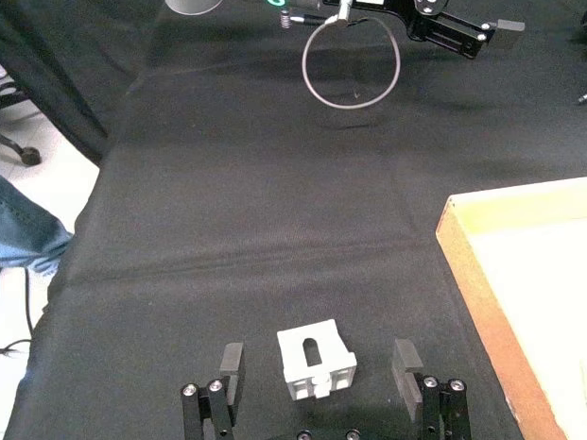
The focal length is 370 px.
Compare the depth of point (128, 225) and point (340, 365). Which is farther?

point (128, 225)

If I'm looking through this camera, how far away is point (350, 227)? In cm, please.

27.4

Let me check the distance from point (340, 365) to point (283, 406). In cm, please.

5.1

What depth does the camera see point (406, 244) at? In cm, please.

26.3

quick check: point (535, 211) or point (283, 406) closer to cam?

point (283, 406)

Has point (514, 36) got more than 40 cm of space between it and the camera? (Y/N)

N

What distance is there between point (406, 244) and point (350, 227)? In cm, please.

4.2

